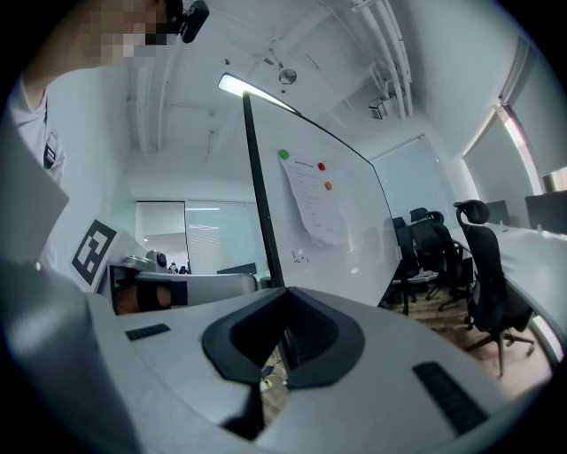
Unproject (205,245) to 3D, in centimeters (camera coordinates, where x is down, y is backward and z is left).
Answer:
(38.9, -225.0, 149.6)

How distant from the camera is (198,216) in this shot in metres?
2.31

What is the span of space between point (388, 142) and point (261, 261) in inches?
136.93

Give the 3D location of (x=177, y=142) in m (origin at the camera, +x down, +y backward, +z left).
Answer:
(-1.667, -2.029, 2.201)

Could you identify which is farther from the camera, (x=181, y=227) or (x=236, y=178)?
(x=236, y=178)

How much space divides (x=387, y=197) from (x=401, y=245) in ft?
2.83

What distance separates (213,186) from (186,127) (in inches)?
52.24

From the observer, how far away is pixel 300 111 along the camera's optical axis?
7.406 ft

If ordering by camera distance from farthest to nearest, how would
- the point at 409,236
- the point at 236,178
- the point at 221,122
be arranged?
the point at 236,178 > the point at 221,122 > the point at 409,236

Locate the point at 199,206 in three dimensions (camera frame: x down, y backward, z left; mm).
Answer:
(-358, -2381, 1707)

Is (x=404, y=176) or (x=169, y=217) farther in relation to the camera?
(x=169, y=217)

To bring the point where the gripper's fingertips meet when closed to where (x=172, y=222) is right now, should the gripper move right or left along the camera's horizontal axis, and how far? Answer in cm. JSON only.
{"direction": "left", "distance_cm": 222.3}

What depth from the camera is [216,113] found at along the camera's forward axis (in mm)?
1824

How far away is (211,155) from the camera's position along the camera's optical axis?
270.9cm

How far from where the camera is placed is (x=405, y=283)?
1.57 meters

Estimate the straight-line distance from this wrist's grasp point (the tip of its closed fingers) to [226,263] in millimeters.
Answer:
2651

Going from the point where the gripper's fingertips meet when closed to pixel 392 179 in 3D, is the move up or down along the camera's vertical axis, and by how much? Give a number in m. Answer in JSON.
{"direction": "up", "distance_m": 0.833}

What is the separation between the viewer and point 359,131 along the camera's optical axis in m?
2.19

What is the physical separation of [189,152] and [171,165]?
19.43 inches

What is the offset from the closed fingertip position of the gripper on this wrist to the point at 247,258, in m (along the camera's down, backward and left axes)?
(0.666, -2.597, 0.794)

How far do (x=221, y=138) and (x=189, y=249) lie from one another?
226.9 centimetres

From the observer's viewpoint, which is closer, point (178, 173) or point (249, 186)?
point (178, 173)

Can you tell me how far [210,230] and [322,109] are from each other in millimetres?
3379

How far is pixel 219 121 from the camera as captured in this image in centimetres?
200.9

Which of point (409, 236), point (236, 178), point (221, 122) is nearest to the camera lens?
point (409, 236)

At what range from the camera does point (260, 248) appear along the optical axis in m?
2.97

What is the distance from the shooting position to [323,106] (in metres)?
2.19
